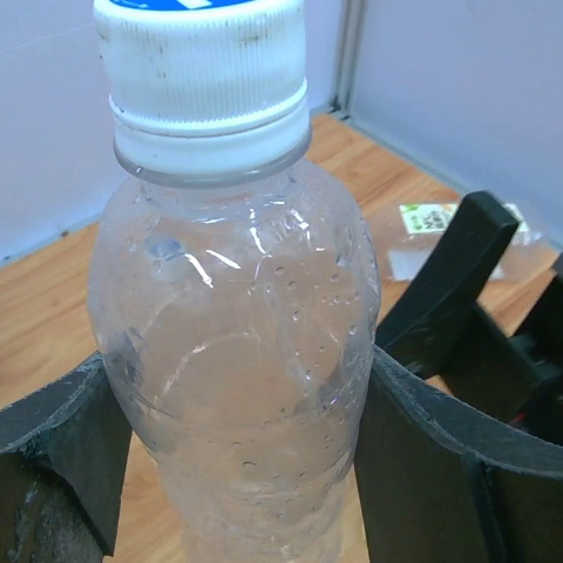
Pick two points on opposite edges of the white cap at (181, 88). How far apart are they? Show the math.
True span ≈ 2.8 cm
Edges: (112, 88), (306, 88)
Apparent span = 306 - 112 = 194 px
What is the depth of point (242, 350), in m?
0.088
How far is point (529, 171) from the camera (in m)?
0.731
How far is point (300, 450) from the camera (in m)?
0.105
